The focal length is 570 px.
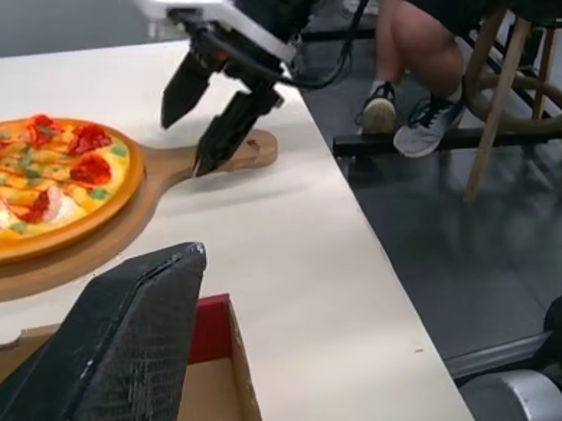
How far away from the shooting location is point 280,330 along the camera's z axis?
33.7 centimetres

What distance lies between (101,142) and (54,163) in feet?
0.12

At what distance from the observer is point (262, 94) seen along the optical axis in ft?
1.37

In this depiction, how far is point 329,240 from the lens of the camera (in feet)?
1.31

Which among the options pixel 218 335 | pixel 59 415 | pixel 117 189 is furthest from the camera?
pixel 117 189

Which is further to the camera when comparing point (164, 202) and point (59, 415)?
point (164, 202)

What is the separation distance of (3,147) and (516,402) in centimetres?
41.5

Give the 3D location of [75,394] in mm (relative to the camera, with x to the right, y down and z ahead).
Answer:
(-21, 19, 62)

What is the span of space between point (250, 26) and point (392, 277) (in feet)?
0.64

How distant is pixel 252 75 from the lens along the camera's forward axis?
0.41 metres

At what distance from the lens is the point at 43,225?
37.7 cm

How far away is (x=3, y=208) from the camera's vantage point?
385 millimetres

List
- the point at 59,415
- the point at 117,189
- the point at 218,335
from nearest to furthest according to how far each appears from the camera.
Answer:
the point at 59,415 < the point at 218,335 < the point at 117,189

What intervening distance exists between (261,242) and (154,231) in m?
0.08

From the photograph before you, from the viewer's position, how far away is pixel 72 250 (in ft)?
1.26

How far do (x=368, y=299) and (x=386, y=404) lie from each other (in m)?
0.07

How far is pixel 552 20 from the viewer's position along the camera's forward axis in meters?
0.38

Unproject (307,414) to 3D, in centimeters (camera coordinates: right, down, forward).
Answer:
(1.4, 10.5, 29.4)

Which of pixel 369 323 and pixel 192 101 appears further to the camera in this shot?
pixel 192 101

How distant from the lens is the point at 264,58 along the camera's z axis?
40.5 cm

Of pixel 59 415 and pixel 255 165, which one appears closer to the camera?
pixel 59 415

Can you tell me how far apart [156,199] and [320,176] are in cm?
12.7

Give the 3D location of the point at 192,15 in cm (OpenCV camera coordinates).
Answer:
(-5.8, -12.9, 38.4)
